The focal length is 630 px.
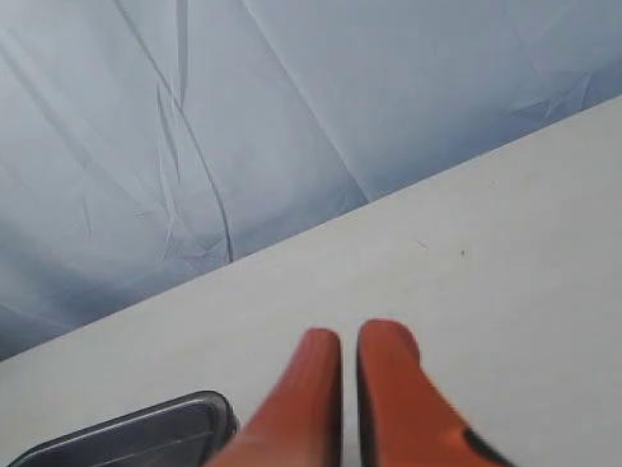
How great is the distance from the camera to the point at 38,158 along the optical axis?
0.828 meters

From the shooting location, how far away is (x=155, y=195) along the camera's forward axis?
820 mm

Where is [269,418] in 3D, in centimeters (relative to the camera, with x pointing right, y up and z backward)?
(-0.6, -2.5, -8.7)

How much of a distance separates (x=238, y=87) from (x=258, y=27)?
7.5 cm

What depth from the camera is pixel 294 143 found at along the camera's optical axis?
0.737 metres

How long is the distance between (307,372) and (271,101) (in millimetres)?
637

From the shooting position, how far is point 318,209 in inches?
30.89

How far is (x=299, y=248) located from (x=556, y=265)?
1.115ft

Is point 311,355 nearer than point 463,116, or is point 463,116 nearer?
point 311,355

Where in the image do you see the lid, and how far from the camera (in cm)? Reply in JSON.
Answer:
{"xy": [106, 466], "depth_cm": 47.3}

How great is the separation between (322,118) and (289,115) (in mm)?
39

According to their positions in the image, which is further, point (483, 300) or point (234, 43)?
point (234, 43)

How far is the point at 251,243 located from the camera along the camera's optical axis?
2.737 feet

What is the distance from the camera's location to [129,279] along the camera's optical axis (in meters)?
0.917

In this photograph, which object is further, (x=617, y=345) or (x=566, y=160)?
(x=566, y=160)

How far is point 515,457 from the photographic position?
0.346 metres

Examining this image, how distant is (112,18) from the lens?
2.272 ft

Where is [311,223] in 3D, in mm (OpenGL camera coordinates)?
(0, 13, -799)
